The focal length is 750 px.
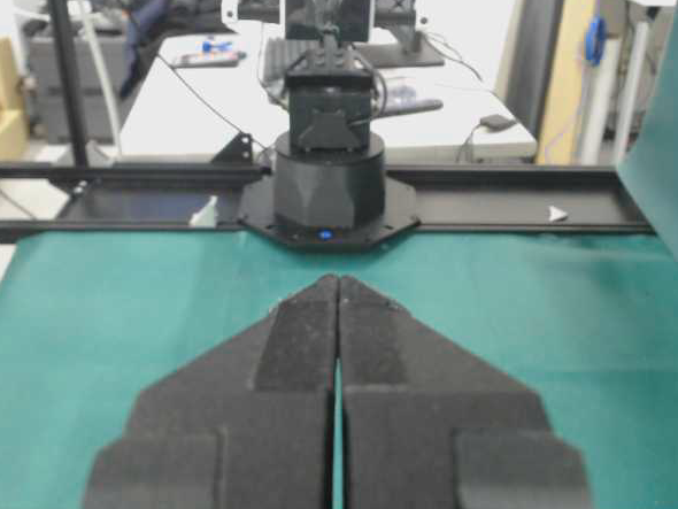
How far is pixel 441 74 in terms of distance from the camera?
1.431 metres

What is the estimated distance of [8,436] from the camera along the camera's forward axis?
0.537m

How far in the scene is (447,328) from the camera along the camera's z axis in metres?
0.676

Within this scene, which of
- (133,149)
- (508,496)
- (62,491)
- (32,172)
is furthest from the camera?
(133,149)

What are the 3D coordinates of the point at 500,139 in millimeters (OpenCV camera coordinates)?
(242, -172, 1125)

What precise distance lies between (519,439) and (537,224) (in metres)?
0.800

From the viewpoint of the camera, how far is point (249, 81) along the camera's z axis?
1360 mm

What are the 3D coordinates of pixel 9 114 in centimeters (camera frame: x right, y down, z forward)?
(-147.6, -62.9, 336.0)

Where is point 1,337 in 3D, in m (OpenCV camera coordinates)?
(-0.292, 0.072, 0.644)

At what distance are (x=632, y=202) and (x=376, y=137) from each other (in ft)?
1.139

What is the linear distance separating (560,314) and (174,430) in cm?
65.7

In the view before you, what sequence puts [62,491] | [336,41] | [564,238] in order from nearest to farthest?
[62,491], [336,41], [564,238]

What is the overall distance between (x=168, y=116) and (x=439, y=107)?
0.440 metres

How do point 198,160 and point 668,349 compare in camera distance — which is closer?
point 668,349

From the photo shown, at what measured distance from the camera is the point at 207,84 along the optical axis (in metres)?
1.332

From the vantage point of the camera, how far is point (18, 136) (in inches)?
131.81

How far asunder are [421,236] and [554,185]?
0.792ft

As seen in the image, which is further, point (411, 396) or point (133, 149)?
point (133, 149)

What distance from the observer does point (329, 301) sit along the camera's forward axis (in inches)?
5.24

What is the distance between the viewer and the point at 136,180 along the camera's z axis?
0.947 meters

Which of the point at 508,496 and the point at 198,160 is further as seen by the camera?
the point at 198,160

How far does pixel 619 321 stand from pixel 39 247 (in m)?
0.588

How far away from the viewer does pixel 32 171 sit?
3.064 feet
